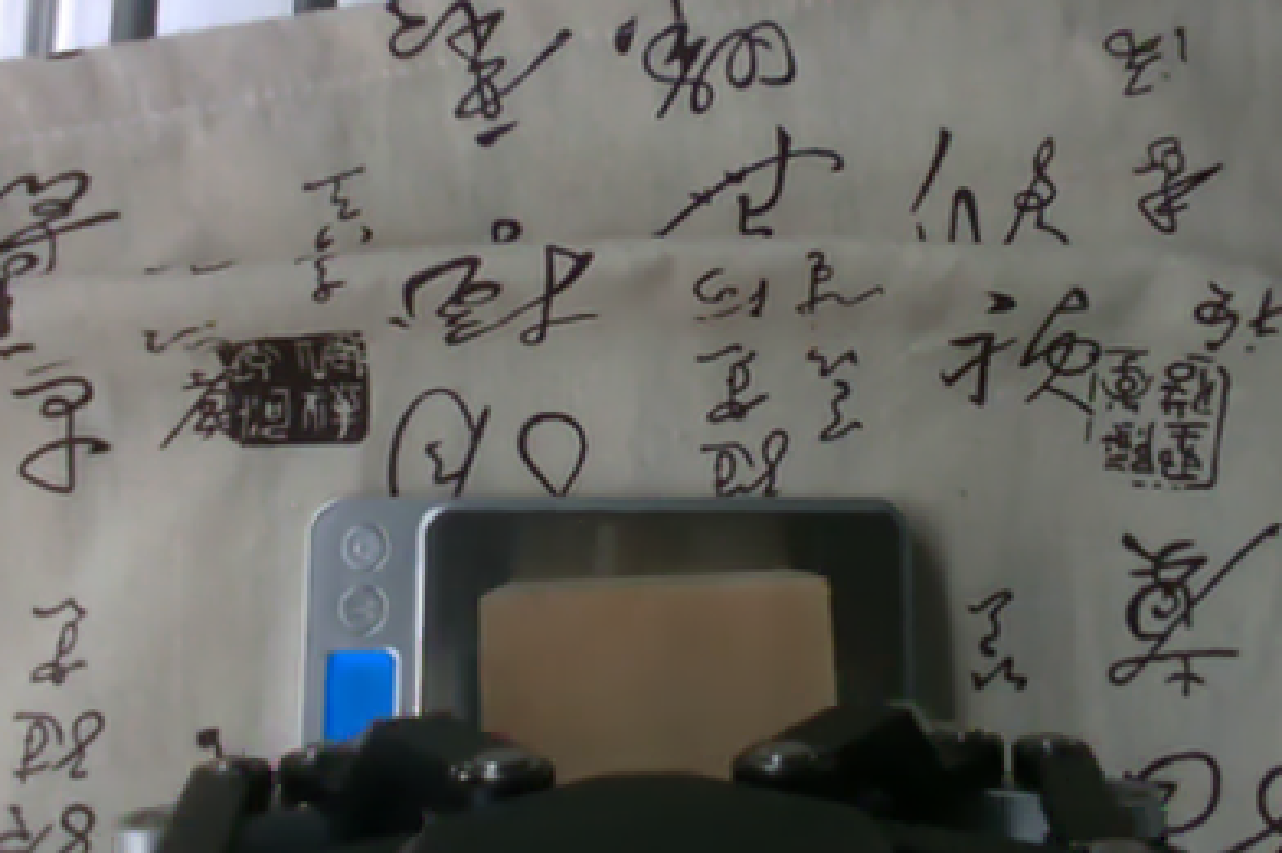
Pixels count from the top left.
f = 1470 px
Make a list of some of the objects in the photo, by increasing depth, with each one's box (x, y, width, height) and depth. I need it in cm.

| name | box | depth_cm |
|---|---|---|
| brown cardboard box | [481, 572, 353, 209] | 23.7 |
| silver digital scale | [301, 500, 615, 242] | 29.8 |

